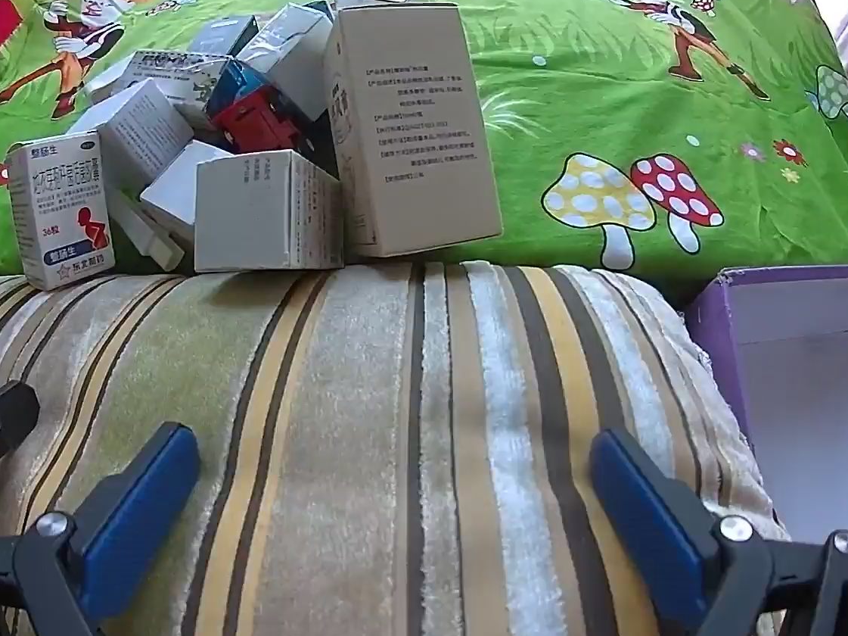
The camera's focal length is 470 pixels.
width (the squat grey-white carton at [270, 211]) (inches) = 1.6
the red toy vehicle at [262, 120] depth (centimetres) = 21.1
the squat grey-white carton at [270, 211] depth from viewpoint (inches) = 6.0
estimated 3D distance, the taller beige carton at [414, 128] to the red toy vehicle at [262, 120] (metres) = 0.089
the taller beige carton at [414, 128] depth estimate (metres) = 0.162
